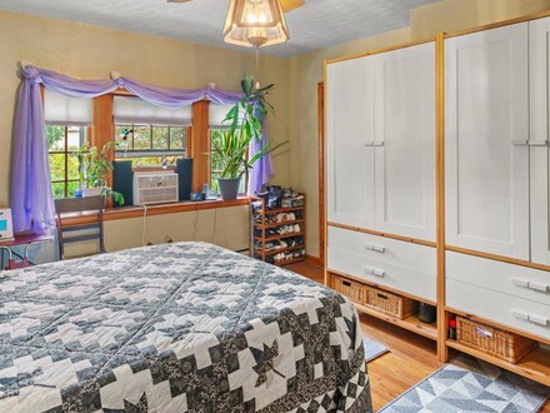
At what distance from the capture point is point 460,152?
110 inches

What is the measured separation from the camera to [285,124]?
5576 millimetres

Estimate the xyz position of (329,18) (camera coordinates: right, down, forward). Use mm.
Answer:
(474, -1669, 3873)

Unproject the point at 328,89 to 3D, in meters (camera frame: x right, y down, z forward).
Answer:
(0.43, -0.97, 3.63)

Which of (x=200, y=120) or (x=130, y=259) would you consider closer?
(x=130, y=259)

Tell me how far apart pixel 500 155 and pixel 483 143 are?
130mm

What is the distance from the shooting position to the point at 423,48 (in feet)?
9.71

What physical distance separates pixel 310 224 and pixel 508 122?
3.10 meters

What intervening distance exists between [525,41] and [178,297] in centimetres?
232

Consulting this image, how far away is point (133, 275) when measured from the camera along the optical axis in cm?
234

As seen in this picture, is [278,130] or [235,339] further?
[278,130]

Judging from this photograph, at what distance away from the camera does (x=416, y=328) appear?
3160 mm

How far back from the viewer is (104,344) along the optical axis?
60.8 inches

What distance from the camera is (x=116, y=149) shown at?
169 inches

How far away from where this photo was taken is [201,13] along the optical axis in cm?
362

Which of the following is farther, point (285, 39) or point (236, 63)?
point (236, 63)

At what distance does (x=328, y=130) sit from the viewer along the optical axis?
3.68 meters

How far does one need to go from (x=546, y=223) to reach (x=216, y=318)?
6.17 ft

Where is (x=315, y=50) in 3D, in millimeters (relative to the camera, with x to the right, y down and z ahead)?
(470, -1842, 5153)

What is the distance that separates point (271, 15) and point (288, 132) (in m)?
3.59

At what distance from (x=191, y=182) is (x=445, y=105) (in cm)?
284

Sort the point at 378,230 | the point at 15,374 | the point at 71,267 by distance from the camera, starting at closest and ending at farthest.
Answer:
the point at 15,374, the point at 71,267, the point at 378,230

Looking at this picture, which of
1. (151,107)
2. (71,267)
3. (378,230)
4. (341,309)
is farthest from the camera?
(151,107)
